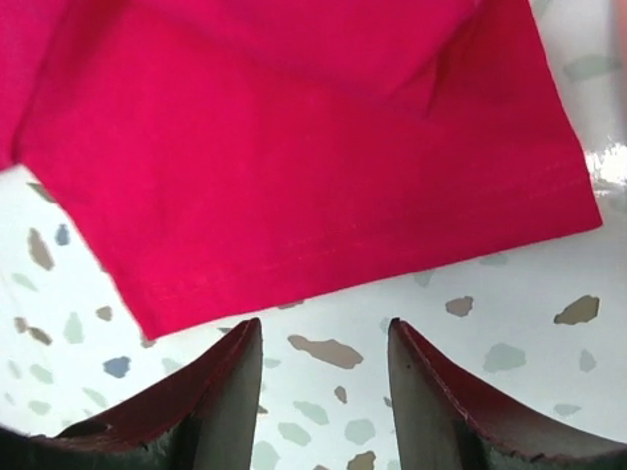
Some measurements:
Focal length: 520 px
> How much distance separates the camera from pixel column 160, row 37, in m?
Depth: 0.184 m.
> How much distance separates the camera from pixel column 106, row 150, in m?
Depth: 0.211 m.
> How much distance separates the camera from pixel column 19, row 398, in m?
Depth: 0.298 m.
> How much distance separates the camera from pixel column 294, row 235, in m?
Depth: 0.194 m.
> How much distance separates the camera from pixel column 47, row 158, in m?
Depth: 0.224 m.
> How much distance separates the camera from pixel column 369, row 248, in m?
Depth: 0.185 m.
